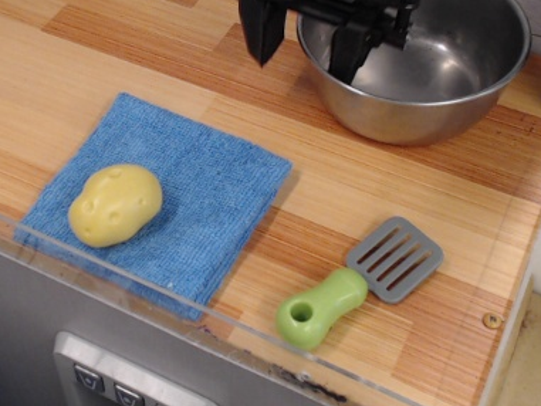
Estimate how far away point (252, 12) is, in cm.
43.8
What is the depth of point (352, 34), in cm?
41.3
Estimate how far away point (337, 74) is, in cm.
43.9
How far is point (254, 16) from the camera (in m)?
0.44
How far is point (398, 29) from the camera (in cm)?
41.2
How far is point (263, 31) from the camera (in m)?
0.45
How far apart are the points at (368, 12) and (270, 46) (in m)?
0.07
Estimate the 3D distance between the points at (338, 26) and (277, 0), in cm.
3.6
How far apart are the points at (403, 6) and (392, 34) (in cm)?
2.0
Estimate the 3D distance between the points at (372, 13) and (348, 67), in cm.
3.3
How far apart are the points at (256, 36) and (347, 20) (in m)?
0.05
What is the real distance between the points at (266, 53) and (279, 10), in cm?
2.4
